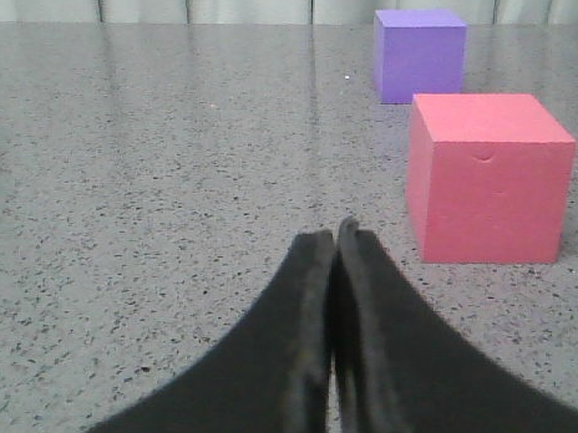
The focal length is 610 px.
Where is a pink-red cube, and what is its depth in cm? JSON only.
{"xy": [491, 157], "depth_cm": 25.6}
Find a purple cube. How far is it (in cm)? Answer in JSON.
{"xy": [420, 45], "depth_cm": 44.6}
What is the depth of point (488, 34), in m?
0.675
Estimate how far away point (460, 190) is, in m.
0.263
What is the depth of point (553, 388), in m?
0.212
